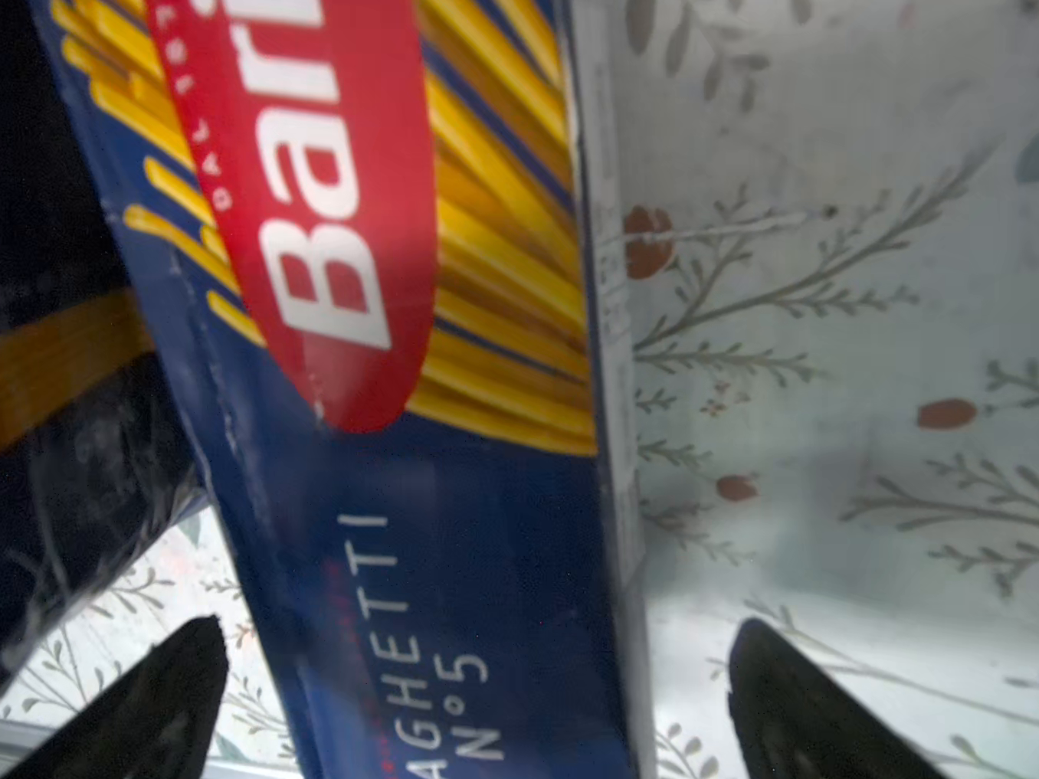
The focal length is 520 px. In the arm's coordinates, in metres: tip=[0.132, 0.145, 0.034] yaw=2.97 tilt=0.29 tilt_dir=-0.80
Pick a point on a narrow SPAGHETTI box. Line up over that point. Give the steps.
Narrow SPAGHETTI box: pixel (444, 543)
Spot straight below the gripper: (471, 648)
Offset right in the image: about -0.001 m
Offset up in the image: about 0.029 m
Image right, in the arm's axes = (cos(yaw), sin(yaw)) = (cos(2.97), sin(2.97)) = (-0.985, 0.171)
Image up, in the arm's axes = (-sin(yaw), cos(yaw)) = (-0.171, -0.985)
Move = offset right * image right + offset up * image up = -0.001 * (-0.985, 0.171) + 0.029 * (-0.171, -0.985) = (-0.004, -0.029) m
New position = tip + move = (0.132, 0.145) + (-0.004, -0.029) = (0.128, 0.116) m
Length of the move = sqrt((-0.004)^2 + (-0.029)^2) = 0.029 m
Lined up before the move (within 0.02 m)? 0.029 >= 0.02, so no
